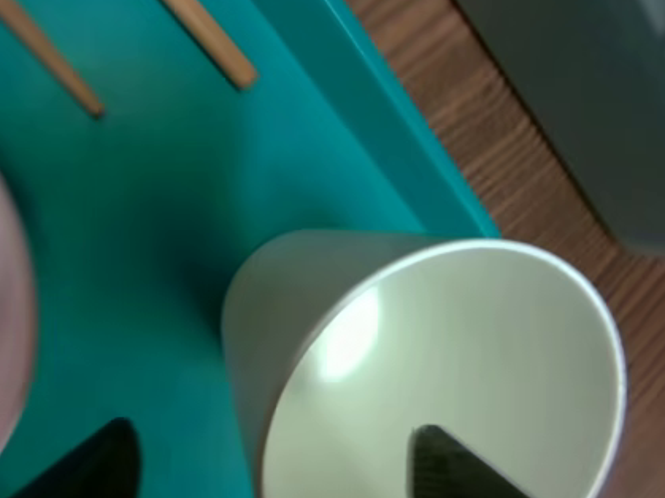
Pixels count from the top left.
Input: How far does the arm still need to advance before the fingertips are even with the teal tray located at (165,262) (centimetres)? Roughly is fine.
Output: Around 7 centimetres
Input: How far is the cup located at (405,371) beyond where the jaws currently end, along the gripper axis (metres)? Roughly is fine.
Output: Around 0.05 metres
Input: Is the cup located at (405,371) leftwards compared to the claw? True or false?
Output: False
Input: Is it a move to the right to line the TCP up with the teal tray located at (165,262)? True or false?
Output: False
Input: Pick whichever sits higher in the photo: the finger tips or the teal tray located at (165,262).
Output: The teal tray located at (165,262)
